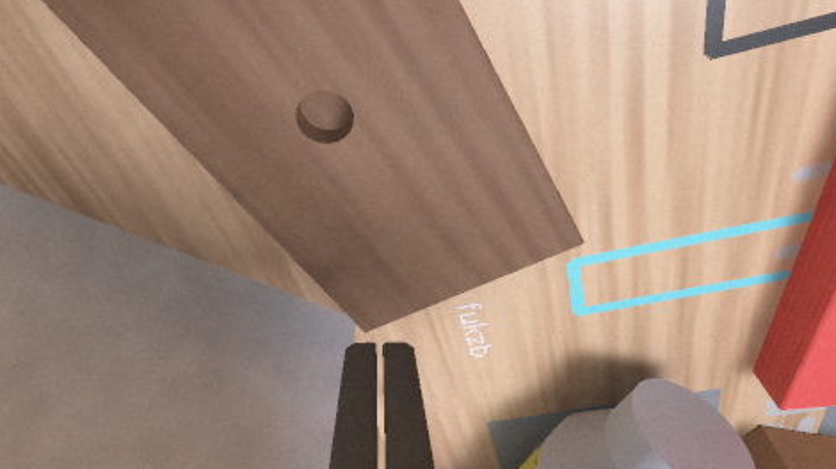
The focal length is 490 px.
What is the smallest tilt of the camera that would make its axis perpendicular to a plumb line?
50 degrees.
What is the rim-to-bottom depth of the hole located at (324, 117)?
0.2in.
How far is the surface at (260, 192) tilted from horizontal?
0 degrees.
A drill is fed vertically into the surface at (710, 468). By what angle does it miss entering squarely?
90 degrees.
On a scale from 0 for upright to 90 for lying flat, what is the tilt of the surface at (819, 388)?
90 degrees.
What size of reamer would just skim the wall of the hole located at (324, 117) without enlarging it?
0.4in.
